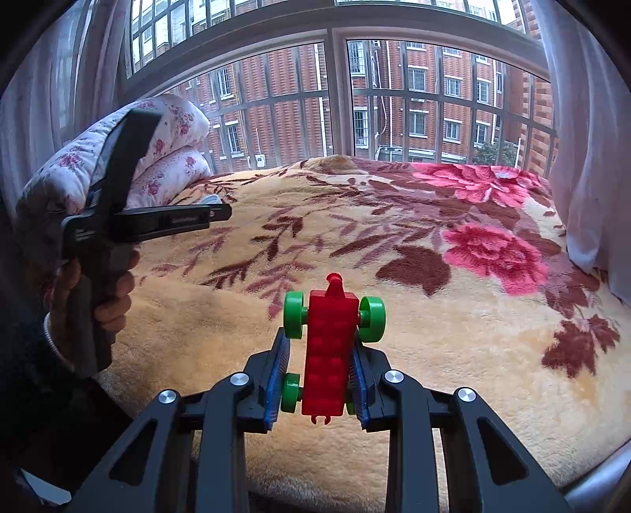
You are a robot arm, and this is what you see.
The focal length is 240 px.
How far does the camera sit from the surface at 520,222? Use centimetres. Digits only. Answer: 36.8
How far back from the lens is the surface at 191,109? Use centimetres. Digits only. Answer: 53.5
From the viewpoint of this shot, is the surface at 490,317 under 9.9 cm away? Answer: no
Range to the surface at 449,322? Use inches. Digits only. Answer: 9.0
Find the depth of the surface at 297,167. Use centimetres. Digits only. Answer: 61.8
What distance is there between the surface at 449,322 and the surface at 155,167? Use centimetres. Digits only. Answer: 71.9
